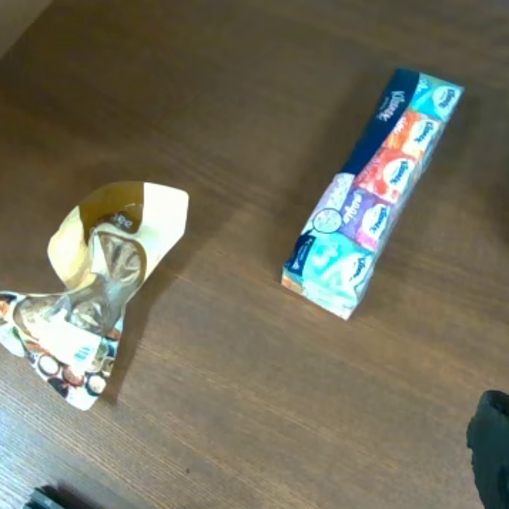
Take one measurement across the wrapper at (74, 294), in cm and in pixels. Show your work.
Physical size ~ 20.1 cm
Opposite edges: (22, 357), (166, 186)
Size in pixels = sqrt((166 - 22)**2 + (357 - 186)**2) = 224 px
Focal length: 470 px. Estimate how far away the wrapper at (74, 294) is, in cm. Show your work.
Distance = focal length * physical size / size in pixels = 470 * 20.1 / 224 = 42.2 cm
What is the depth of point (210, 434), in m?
0.410
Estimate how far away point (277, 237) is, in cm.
47.8
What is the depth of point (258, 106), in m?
0.541
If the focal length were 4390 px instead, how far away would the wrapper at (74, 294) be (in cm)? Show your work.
Distance = focal length * physical size / size in pixels = 4390 * 20.1 / 224 = 393.9 cm
